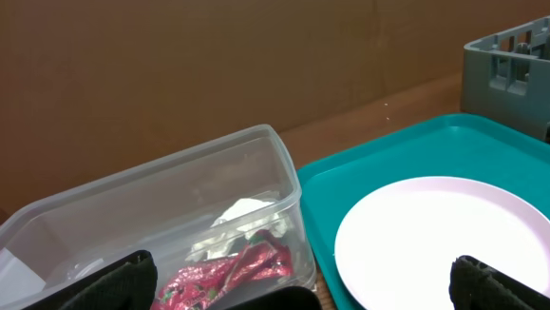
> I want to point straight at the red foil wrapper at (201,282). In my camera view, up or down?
Down
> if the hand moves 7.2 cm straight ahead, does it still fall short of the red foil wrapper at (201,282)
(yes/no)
Yes
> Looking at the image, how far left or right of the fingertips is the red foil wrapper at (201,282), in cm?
9.7 cm left
